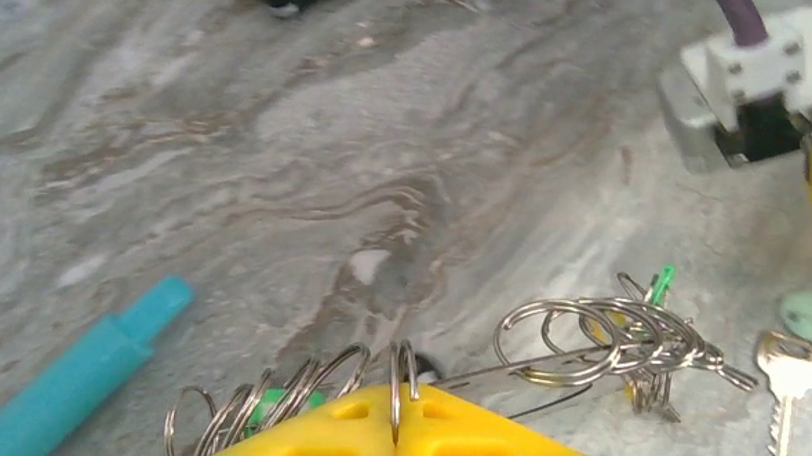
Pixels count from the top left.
What is the remaining forward travel for the fingers to reach the green tag seen at (661, 284)?
A: 14.9 cm B: 31.5 cm
Answer:
A
Estimate the left/right move needed to align the gripper with the green tag seen at (661, 284).
A: right: 12.8 cm B: left: 12.8 cm
Answer:
A
